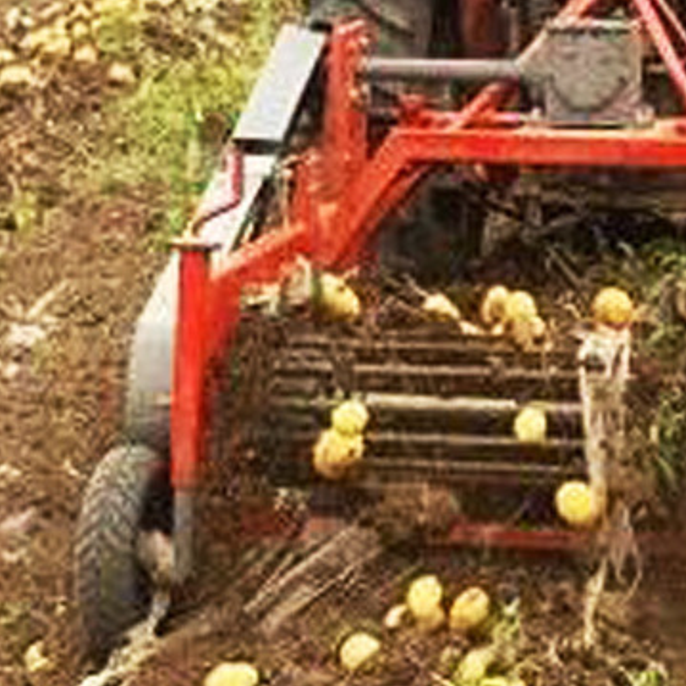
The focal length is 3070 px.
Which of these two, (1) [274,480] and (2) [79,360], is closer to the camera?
(1) [274,480]

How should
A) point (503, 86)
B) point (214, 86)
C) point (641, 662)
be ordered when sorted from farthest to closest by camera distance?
point (214, 86), point (503, 86), point (641, 662)

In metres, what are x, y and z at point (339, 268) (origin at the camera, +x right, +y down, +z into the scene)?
(-0.01, -0.20, 8.31)

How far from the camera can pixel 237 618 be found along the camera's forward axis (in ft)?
24.2

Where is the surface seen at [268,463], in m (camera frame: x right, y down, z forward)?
(-0.18, 0.30, 7.58)

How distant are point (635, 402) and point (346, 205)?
121cm

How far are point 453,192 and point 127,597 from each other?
2.03 m

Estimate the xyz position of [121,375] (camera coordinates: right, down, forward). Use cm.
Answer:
(-68, 10, 944)

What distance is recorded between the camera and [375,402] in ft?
24.5

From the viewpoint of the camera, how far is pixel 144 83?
495 inches

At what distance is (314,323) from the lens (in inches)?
305

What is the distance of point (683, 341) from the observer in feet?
24.8

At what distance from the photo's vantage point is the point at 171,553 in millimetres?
7570

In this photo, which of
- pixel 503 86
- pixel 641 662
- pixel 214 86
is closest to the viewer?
pixel 641 662

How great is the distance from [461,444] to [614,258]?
1412mm

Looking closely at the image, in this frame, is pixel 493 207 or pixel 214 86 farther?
pixel 214 86

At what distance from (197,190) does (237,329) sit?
3.49 m

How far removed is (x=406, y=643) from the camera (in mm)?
7111

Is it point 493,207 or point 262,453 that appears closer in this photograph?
point 262,453

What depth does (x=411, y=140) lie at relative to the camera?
8.10 meters

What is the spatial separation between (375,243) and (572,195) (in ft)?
1.88

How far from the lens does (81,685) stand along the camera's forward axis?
747 cm

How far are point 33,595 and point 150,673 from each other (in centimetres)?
120
